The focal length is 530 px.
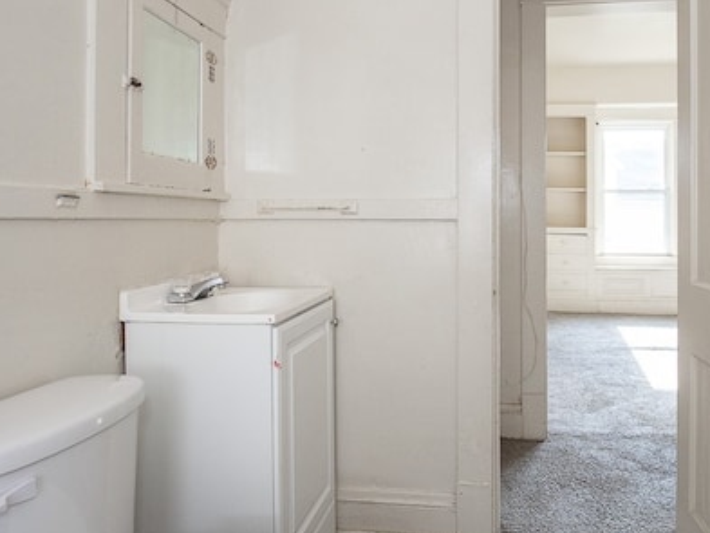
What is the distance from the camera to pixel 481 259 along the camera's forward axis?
178cm

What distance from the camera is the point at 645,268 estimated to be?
5561mm

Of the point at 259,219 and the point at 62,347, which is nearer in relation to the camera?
the point at 62,347

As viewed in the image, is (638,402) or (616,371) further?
(616,371)

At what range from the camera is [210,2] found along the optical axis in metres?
1.89

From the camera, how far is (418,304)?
188cm

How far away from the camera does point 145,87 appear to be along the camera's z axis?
1.64 meters

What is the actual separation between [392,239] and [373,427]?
680 millimetres

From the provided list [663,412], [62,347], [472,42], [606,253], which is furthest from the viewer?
[606,253]

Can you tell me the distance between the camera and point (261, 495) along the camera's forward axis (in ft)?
4.77

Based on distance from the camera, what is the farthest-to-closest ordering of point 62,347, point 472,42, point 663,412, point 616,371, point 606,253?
point 606,253
point 616,371
point 663,412
point 472,42
point 62,347

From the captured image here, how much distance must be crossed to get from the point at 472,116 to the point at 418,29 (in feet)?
1.22

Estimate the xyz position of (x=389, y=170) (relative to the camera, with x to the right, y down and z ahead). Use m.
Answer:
(0.13, -0.34, 1.88)

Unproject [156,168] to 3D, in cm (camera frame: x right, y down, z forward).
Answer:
(-58, -30, 167)

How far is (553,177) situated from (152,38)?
5.16 meters

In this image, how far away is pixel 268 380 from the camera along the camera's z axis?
4.68 ft

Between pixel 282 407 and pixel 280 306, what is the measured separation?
0.95ft

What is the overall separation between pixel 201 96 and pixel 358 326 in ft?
3.19

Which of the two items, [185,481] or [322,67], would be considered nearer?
[185,481]

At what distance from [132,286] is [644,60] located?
565 cm

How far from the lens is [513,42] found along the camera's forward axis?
2593 millimetres

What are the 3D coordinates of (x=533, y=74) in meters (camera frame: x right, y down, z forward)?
(0.94, -1.00, 2.59)

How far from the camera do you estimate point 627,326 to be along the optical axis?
16.7 ft
